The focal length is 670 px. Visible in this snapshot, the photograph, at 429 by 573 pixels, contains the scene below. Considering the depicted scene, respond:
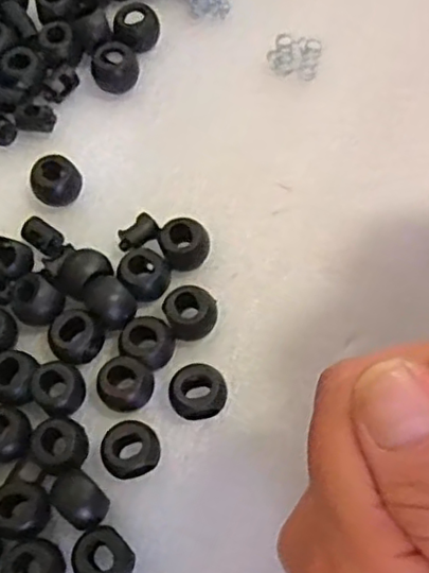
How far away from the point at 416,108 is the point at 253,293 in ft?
0.313

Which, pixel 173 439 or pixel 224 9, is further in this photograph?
pixel 224 9

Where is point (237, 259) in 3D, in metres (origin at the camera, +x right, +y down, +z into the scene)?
(0.008, -0.008, 0.234)

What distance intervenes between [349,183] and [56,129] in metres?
0.112

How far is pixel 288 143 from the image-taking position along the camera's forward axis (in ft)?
0.828

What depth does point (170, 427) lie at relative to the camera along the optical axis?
0.681 ft

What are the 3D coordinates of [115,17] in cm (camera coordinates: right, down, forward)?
(-3.8, -10.1, 27.2)

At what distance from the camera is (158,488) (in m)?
0.200

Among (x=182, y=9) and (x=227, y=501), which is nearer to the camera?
(x=227, y=501)

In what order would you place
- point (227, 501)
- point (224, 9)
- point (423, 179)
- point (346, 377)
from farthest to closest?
point (224, 9)
point (423, 179)
point (227, 501)
point (346, 377)

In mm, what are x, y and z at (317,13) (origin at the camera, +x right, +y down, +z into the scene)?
(40, -104, 277)

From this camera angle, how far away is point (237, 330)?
0.726 feet

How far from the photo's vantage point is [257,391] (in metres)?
0.211

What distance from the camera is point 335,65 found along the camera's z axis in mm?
266

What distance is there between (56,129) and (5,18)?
53 millimetres

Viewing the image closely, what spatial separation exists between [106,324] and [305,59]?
13.1cm

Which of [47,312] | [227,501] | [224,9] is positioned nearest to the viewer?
[227,501]

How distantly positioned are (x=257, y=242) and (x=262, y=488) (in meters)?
0.085

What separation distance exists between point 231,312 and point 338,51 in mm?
113

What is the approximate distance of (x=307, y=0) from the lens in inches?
11.14

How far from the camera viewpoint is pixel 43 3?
0.908 ft

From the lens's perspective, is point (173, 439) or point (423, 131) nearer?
point (173, 439)

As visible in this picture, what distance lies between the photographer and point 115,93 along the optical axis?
26.9 cm
